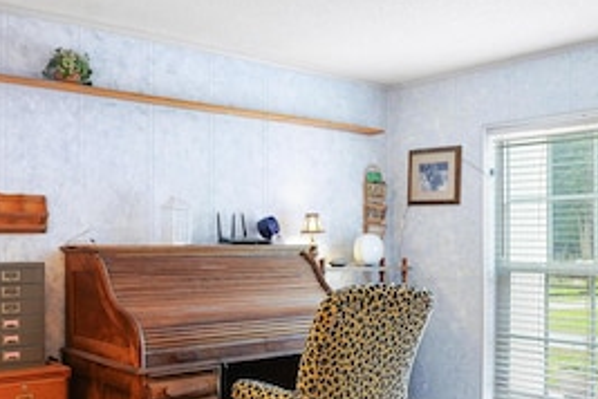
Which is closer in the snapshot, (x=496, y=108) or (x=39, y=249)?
(x=39, y=249)

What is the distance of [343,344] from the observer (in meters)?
2.76

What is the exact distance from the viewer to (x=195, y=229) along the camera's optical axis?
4.33 metres

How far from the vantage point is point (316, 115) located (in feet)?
16.7

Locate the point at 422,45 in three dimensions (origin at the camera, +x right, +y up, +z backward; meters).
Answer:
(0.74, 0.90, -4.46)

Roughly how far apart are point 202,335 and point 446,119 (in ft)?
8.68

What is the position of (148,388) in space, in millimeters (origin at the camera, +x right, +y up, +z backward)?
(-661, -834, -3056)

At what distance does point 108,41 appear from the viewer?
410 cm

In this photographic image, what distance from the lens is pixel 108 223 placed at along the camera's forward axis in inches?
156

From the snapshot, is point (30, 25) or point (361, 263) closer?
point (30, 25)

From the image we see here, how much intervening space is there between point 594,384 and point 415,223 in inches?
65.8

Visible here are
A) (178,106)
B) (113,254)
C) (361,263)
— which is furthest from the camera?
(361,263)

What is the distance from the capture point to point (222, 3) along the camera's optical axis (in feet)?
12.2

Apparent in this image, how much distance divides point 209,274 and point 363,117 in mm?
2147

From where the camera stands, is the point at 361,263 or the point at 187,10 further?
the point at 361,263

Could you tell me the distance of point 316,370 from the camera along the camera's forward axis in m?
2.76

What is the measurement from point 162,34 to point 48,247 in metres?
1.38

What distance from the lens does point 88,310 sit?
3.49m

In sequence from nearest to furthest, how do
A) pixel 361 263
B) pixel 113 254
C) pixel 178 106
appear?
pixel 113 254
pixel 178 106
pixel 361 263

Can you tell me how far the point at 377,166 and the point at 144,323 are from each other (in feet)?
8.98

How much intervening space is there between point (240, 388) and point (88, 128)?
1738 mm

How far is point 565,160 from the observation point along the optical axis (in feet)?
15.0

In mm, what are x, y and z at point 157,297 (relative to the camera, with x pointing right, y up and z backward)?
(-689, -481, -3444)
